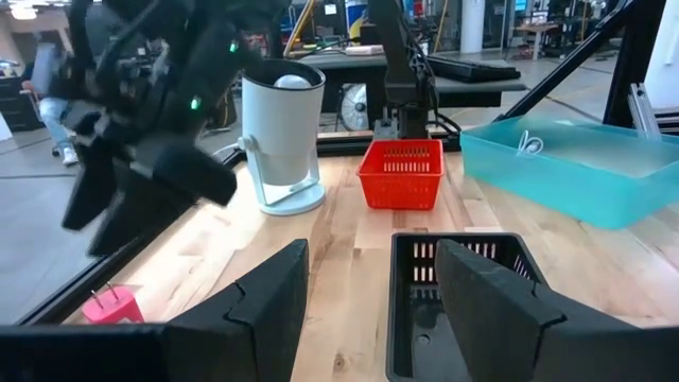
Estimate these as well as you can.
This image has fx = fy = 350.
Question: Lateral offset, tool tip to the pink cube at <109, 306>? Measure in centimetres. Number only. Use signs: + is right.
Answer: -20.7

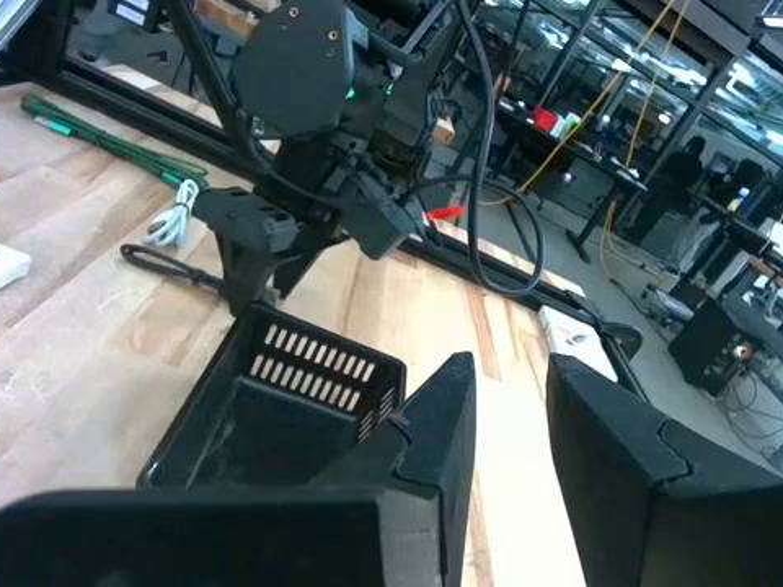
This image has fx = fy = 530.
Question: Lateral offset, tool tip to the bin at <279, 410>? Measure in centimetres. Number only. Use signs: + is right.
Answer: -13.4

